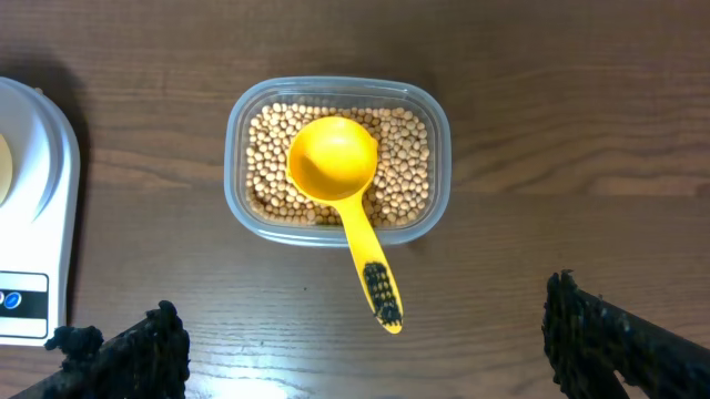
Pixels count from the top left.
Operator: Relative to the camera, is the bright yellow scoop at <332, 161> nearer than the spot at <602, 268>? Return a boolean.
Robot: true
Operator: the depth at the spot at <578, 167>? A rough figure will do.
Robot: The z-distance from the camera to the spot at <578, 167> is 0.34 m.
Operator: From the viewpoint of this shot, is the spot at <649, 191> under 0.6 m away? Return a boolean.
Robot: true
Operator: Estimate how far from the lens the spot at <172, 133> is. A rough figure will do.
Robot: The spot at <172, 133> has a depth from the camera of 0.33 m.
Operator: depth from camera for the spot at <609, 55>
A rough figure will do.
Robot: The spot at <609, 55> sits 0.36 m from the camera.
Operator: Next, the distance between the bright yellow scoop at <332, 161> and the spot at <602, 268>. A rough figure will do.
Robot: As the crow flies, the bright yellow scoop at <332, 161> to the spot at <602, 268> is 0.28 m.
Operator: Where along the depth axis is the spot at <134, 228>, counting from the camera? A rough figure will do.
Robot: The spot at <134, 228> lies at roughly 0.32 m from the camera.
